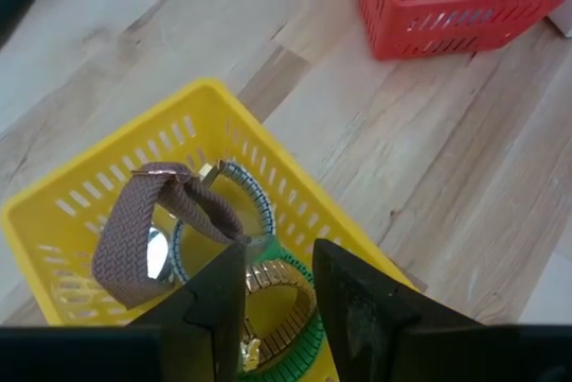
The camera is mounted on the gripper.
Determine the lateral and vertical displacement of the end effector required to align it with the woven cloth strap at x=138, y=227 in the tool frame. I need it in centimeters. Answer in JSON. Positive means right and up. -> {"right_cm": -5.1, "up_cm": 0.2}
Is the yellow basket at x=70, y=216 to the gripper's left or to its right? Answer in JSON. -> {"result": "left"}
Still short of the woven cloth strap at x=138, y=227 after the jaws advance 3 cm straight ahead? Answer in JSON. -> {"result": false}
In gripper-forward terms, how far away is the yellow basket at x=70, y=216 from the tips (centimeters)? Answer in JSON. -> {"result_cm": 5.4}
